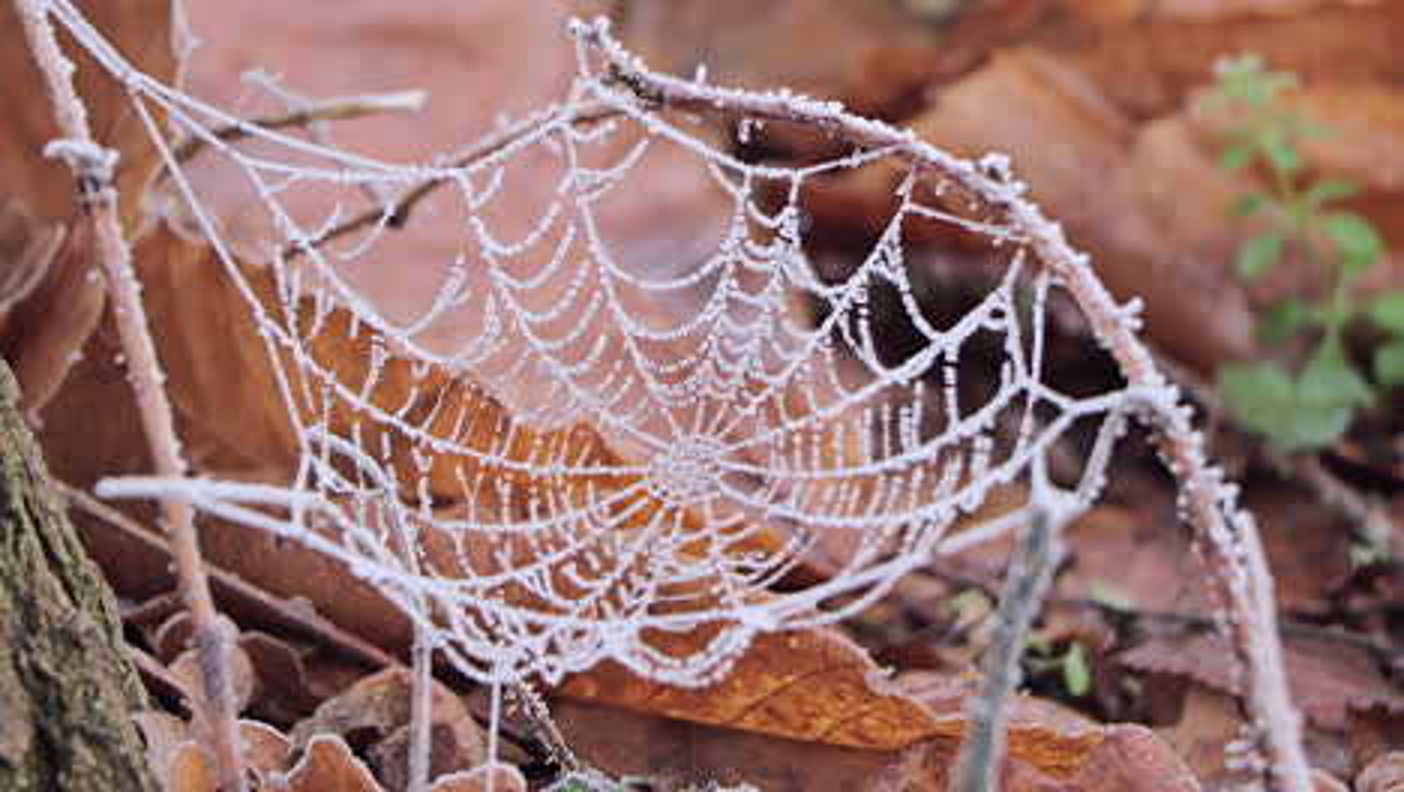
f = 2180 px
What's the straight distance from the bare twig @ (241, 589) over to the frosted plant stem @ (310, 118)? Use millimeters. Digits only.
128
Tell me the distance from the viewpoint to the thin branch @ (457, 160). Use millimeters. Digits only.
521
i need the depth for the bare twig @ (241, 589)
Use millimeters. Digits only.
501
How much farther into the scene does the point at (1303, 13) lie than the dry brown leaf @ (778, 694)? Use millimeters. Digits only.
322
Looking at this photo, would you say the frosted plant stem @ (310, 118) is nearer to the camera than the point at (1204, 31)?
yes
